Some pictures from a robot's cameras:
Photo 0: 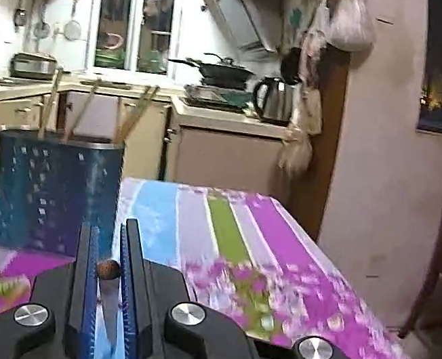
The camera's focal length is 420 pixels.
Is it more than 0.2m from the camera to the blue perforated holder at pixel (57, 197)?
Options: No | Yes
Yes
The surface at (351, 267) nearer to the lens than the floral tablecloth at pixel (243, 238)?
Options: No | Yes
No
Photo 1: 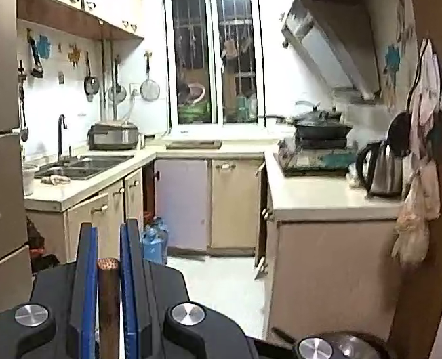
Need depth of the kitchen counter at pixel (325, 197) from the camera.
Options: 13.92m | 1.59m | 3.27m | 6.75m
1.59m
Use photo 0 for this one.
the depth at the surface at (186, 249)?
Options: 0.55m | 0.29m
0.55m
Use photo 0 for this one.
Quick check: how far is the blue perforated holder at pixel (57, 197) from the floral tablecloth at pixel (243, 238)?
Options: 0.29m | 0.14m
0.29m
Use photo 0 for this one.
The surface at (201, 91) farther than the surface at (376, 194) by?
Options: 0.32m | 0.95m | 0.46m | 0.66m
0.66m
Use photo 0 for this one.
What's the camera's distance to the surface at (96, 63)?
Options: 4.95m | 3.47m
3.47m
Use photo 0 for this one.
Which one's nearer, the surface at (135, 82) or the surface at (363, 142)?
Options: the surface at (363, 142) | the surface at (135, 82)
the surface at (363, 142)
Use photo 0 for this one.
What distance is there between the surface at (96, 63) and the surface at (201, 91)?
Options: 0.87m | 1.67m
1.67m
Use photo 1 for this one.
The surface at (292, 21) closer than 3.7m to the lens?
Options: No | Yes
Yes
